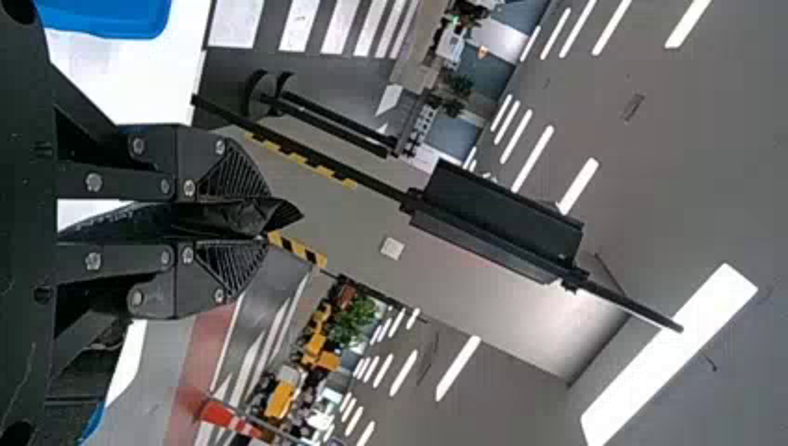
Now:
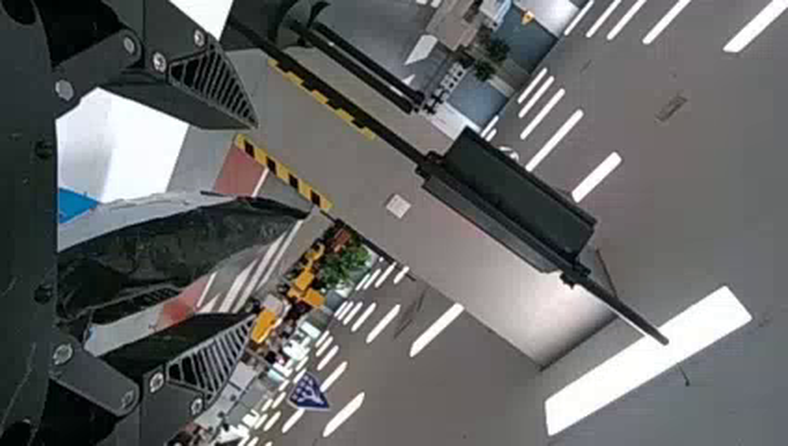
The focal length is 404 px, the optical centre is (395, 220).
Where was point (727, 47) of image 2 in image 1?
[668, 44]
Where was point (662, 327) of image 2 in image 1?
[675, 317]
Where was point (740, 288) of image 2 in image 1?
[740, 263]
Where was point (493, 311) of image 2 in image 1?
[509, 336]
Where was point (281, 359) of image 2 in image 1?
[307, 432]
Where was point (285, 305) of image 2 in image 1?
[301, 374]
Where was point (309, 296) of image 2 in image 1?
[324, 359]
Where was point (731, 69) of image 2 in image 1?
[677, 64]
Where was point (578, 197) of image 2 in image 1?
[565, 207]
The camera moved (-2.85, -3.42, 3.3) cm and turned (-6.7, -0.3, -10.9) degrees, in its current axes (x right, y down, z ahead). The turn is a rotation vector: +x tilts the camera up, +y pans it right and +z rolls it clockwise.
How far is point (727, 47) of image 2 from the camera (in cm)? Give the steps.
Match in image 1: (668, 44)
Lens distortion: small
Corrected for the turn = (668, 44) rotated by (6.7, 0.3, 10.9) degrees = (720, 44)
Parallax in x = 720 - 727 = -7 px, too small to triangulate
Depth ~ 323.2 cm
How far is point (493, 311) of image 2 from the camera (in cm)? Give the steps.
Match in image 1: (509, 336)
Lens distortion: small
Corrected for the turn = (509, 336) rotated by (6.7, 0.3, 10.9) degrees = (489, 306)
Parallax in y = 306 - 311 = -5 px, too small to triangulate
Depth ~ 259.8 cm
